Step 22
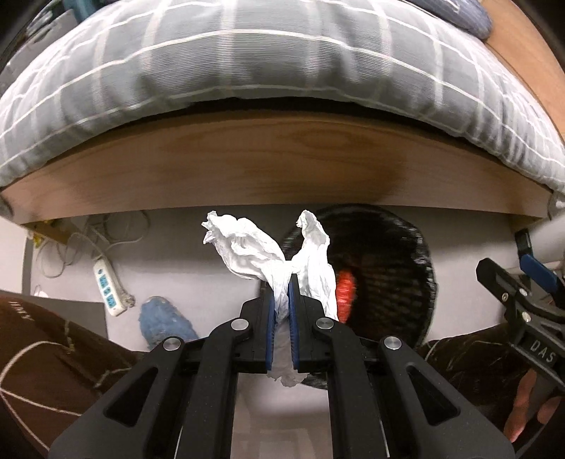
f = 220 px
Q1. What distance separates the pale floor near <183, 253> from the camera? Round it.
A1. 0.53 m

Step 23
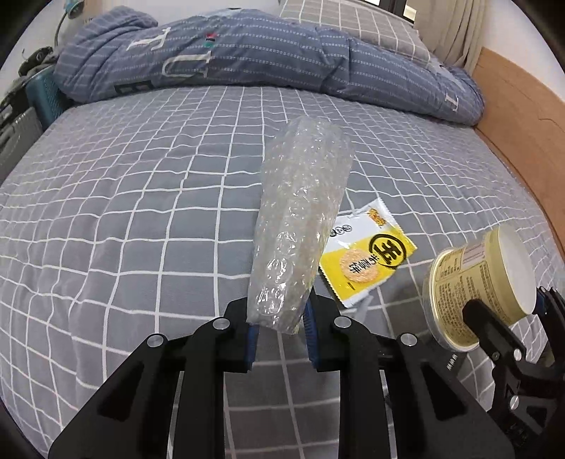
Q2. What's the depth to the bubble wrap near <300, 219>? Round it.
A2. 0.09 m

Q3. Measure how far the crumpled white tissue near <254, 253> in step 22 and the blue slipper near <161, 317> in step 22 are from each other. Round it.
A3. 0.49 m

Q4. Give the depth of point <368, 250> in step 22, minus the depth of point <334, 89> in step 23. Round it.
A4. -0.14 m

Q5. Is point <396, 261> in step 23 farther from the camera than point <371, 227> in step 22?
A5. No

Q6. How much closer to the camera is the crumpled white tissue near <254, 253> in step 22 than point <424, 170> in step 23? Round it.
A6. 0.24 m

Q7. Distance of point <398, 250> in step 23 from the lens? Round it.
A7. 0.20 m

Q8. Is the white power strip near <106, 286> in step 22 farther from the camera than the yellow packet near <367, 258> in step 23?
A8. Yes

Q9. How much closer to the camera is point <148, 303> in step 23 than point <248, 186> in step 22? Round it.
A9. 0.11 m

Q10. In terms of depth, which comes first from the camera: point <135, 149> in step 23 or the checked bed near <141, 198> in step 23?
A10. The checked bed near <141, 198> in step 23

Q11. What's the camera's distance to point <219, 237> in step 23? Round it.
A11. 0.20 m

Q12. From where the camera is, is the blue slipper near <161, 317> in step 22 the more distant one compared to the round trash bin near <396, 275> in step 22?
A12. Yes

